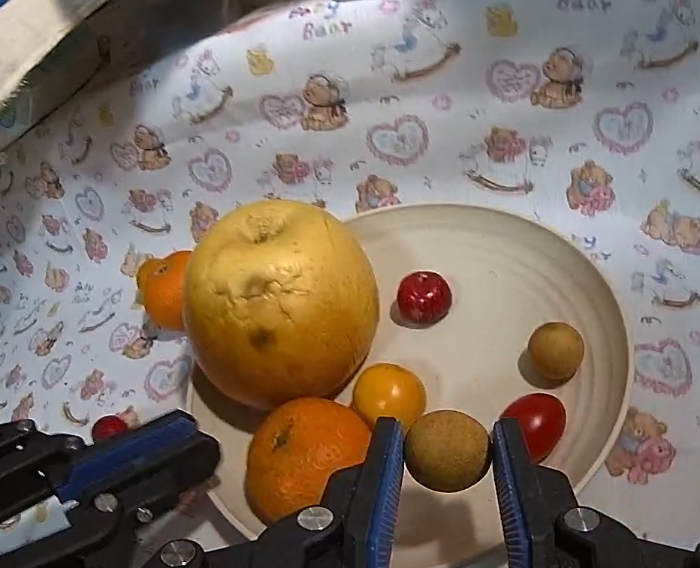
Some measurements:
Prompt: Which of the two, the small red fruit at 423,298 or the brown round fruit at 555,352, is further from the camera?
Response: small red fruit

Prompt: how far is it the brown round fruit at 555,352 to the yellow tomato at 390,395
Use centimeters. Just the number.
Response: 6.7

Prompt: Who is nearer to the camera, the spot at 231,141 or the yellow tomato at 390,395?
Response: yellow tomato at 390,395

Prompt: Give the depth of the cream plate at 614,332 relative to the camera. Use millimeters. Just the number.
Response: 163

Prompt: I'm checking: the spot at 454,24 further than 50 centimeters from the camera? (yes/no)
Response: No.

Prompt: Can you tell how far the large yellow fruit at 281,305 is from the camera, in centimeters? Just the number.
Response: 16.4

